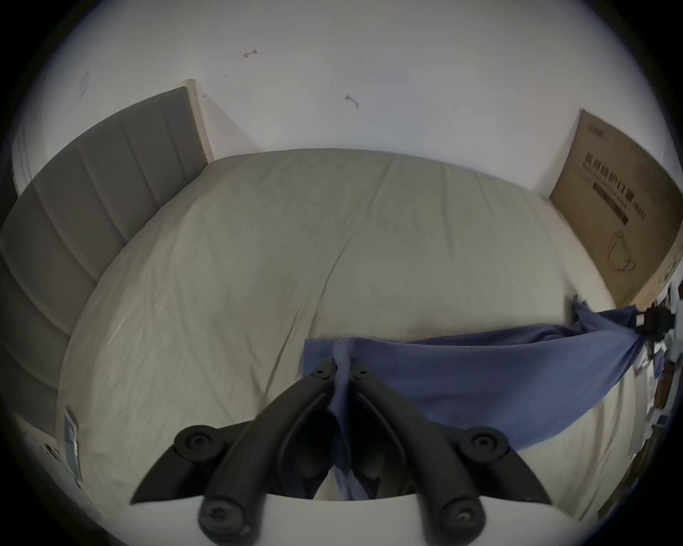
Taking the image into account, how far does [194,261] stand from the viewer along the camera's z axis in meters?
0.278

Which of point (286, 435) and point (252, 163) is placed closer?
point (286, 435)

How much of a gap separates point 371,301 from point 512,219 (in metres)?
0.444

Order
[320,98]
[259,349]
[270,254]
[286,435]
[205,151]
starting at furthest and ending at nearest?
[205,151], [320,98], [270,254], [259,349], [286,435]

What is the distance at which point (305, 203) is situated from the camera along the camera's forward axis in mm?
370

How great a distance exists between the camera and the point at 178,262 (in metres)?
0.277

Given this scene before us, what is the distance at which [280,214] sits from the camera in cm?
34.9

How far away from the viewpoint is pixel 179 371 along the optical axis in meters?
0.170

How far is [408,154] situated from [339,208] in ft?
1.536

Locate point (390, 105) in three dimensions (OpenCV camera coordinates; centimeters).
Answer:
(15.4, -53.9, 48.7)

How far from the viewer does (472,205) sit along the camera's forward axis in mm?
391

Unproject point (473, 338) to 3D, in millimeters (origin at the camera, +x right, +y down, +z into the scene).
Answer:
(145, 71, 185)

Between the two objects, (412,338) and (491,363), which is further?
(412,338)

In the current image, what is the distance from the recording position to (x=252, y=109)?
521mm

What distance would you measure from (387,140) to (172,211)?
2.298 feet

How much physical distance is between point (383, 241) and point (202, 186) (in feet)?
1.797

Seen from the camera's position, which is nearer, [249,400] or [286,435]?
[286,435]

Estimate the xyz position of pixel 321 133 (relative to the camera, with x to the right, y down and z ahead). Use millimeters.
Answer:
(-73, -491, 595)

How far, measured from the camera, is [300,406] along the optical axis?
0.062 meters

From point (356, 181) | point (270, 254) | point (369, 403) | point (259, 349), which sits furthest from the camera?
point (356, 181)

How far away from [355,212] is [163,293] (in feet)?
1.163

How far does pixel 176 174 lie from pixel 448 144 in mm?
948

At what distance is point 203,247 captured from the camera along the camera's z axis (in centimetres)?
29.7
